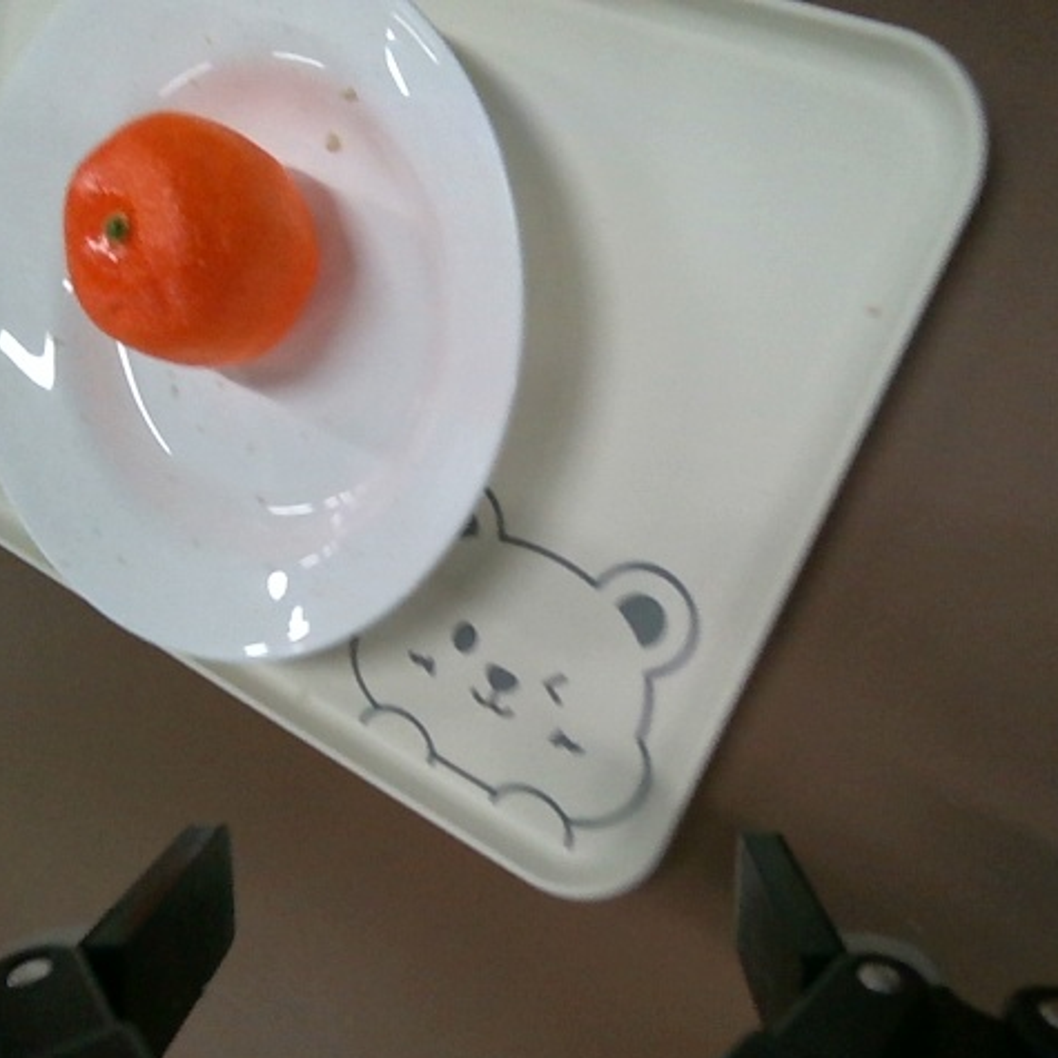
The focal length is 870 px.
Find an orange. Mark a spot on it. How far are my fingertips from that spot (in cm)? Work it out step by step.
Where the fingertips would meet: pixel (492, 852), depth ≈ 16.4 cm
Orange: pixel (190, 228), depth ≈ 23.6 cm
Ahead = object depth - fingertip depth = 23.6 - 16.4 = 7.2 cm
Right of the fingertips ≈ -8.8 cm
Down from the fingertips ≈ -14.5 cm
Distance = √(ahead² + right² + down²) = √(7.2² + (-8.8)² + (-14.5)²) = 18.4 cm
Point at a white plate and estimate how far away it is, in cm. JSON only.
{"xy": [243, 513], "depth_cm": 30.5}
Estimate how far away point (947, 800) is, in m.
0.24
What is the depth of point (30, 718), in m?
0.38
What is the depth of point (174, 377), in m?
0.31
